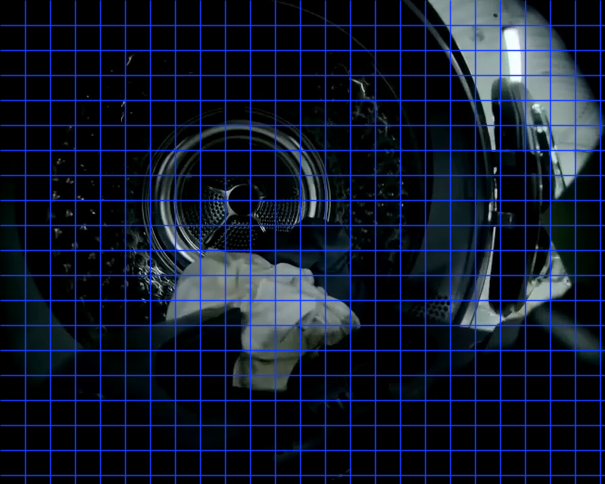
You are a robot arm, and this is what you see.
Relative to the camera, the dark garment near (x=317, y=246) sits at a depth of 24.4 cm.
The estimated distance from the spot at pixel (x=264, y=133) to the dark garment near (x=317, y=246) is 40.6 cm.
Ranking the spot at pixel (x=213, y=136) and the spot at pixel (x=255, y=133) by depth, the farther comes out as the spot at pixel (x=255, y=133).
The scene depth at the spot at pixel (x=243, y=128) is 35.1 cm.
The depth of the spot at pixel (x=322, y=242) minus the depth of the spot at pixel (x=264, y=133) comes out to -13.0 cm.
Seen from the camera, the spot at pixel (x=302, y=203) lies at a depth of 49.3 cm.
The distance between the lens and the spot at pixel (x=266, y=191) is 43.7 cm.
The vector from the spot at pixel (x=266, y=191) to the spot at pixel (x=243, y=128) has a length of 21.2 cm.
